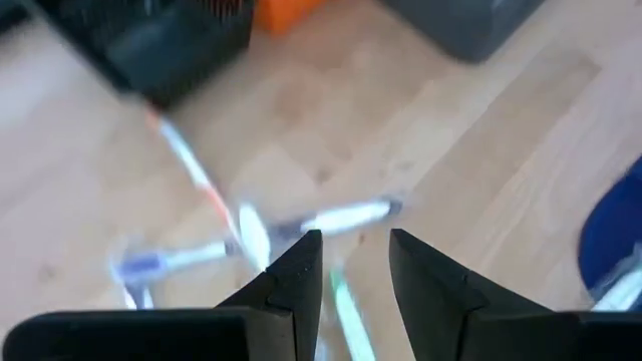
Query: How far is it from the surface at (229,200) over to the surface at (58,140)? A rough figure will do. Write numbers in words.
Result: Thirteen centimetres
Query: how far is the surface at (183,100) from the surface at (477,132) in real life
A rough figure will do. Write numbers in words.
Result: Twenty-two centimetres
Query: Straight-line distance, the surface at (121,44) to the surface at (101,292)? A rough figure will do. Write numbers in words.
Result: Eighteen centimetres
Query: Tell me if the surface at (183,100) is nearer to the camera than 10 centimetres.
Result: No
Query: If you measured from the camera, how much farther would the surface at (121,44) be than the surface at (101,292)? A rough figure will do. Write numbers in words.
Result: Five centimetres
Query: Depth reading at the surface at (229,200)? A rough figure will do. Write numbers in words.
Result: Twenty-two centimetres
Query: I'd like the distance from the camera to the surface at (477,132). A rough figure will do. Write numbers in words.
Result: Twenty-five centimetres
